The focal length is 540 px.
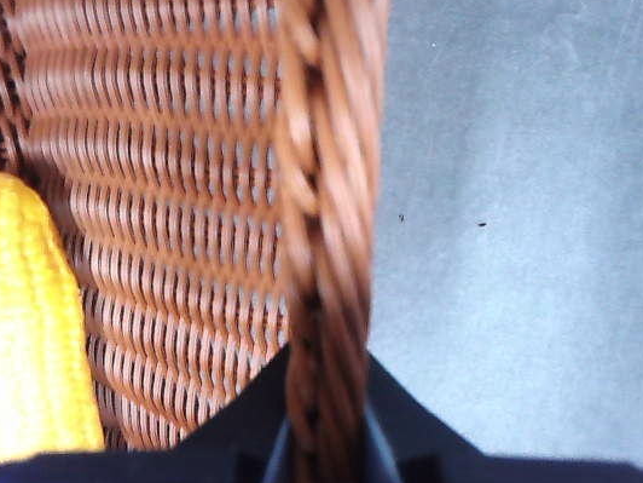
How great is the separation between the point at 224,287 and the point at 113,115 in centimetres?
7.6

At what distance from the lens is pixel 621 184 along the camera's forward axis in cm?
36.5

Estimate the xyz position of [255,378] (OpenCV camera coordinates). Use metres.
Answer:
(-0.013, 0.026, 0.104)

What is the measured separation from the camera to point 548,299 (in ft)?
1.198

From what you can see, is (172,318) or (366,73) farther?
(172,318)

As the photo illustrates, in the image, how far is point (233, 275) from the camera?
7.25 inches

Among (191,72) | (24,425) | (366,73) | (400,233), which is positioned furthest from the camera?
(400,233)

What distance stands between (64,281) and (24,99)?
79 mm

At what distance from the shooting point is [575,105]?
0.361 meters

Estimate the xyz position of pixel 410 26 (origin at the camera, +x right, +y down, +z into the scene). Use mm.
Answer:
(58, -140, 354)

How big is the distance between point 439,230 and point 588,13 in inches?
6.83

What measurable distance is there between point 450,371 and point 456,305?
0.144 ft

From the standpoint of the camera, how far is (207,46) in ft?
0.582

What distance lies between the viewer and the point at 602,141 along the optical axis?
0.363m

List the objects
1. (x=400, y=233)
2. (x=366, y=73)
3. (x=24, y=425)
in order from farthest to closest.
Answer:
1. (x=400, y=233)
2. (x=24, y=425)
3. (x=366, y=73)

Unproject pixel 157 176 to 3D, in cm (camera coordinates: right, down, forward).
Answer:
(-5.8, -2.3, 19.4)

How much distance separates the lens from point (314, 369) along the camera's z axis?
93mm

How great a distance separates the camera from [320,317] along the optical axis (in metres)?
0.090

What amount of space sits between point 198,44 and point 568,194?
278 millimetres

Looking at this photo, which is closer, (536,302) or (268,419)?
(268,419)

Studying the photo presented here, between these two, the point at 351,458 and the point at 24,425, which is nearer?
the point at 351,458

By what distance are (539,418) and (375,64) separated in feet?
1.146

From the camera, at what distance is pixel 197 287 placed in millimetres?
192
